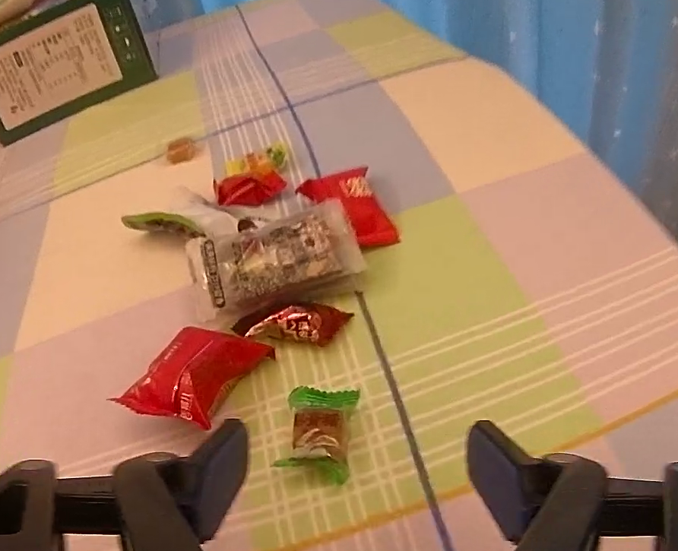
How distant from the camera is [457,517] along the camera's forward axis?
0.666 feet

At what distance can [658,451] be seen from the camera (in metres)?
0.199

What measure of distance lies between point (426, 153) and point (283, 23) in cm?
35.9

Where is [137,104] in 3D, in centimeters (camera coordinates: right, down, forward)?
(-20.9, -17.8, 54.7)

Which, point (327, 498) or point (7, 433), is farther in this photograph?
point (7, 433)

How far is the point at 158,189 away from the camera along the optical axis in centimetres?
41.9

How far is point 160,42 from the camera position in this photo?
695mm

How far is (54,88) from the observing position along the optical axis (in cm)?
55.3

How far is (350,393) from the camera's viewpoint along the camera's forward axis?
24.2 centimetres

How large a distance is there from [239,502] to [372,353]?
9.4 centimetres

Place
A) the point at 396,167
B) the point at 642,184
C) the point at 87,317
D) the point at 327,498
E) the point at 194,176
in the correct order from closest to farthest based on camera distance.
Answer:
the point at 327,498 < the point at 87,317 < the point at 396,167 < the point at 194,176 < the point at 642,184

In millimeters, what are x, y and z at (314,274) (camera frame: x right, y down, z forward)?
(-12, 0, 281)

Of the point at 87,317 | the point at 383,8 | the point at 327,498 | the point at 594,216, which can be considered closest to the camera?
the point at 327,498

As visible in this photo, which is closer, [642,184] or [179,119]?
[179,119]

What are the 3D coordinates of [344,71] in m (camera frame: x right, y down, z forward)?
(0.004, -0.185, 0.495)

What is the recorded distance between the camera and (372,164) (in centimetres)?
38.3

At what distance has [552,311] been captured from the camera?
26.4cm

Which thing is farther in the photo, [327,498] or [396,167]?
[396,167]

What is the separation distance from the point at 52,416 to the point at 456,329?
0.221m

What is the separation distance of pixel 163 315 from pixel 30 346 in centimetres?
9.8

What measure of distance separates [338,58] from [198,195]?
9.39 inches

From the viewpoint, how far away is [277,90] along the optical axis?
49.3 centimetres

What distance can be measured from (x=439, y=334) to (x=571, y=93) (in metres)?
0.865
